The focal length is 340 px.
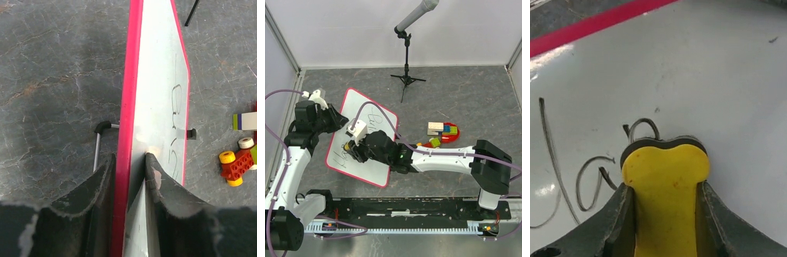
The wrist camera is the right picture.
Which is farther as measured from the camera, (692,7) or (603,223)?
(692,7)

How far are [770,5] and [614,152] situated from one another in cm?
9.2

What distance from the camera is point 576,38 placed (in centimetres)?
13.6

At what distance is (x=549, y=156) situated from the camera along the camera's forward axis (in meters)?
0.145

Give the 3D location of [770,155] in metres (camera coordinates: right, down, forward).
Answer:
(0.055, 0.013, 0.161)

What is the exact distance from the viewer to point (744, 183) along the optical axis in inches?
6.41

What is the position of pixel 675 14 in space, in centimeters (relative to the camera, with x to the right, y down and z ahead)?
(0.7, -4.6, 14.0)

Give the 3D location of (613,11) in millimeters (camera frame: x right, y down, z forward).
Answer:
(-17, -46, 136)

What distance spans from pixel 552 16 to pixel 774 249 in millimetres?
418

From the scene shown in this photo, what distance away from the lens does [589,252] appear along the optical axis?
0.241 ft

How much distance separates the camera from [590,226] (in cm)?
9.3

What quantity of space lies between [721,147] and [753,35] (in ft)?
0.169

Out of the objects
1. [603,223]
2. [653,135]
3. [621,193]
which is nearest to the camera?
[603,223]

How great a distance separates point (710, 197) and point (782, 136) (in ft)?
0.205

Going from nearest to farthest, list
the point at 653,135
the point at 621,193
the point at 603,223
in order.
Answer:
the point at 603,223
the point at 621,193
the point at 653,135

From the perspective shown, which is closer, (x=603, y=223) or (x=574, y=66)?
(x=603, y=223)

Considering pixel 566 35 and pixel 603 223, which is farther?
pixel 566 35

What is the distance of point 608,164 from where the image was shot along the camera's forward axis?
0.494 ft

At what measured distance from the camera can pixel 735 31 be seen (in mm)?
145

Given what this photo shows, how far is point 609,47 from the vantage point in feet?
0.456

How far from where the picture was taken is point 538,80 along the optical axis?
138 mm
